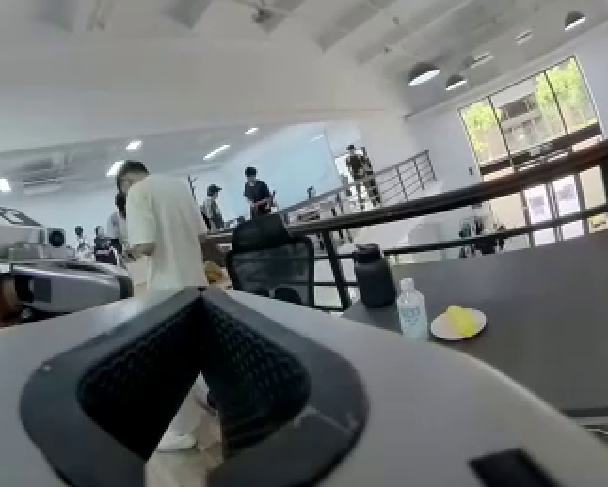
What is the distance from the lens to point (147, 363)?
79 millimetres

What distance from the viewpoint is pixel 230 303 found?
0.10 meters

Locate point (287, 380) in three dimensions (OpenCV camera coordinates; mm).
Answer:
(-3, 39, 83)

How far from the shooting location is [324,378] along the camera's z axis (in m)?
0.07

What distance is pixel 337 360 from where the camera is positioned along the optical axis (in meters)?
0.08

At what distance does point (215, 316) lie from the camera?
101 millimetres

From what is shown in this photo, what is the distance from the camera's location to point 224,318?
99 mm

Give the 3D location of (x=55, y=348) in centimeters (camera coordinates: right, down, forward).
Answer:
(-6.5, 3.5, 6.1)

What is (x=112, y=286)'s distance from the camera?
186 millimetres

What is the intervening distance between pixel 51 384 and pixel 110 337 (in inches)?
0.91

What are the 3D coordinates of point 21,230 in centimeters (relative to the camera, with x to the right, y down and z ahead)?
(-26.1, 0.6, 18.8)

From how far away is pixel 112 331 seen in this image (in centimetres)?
7.6

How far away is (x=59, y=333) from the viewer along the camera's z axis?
6.8cm
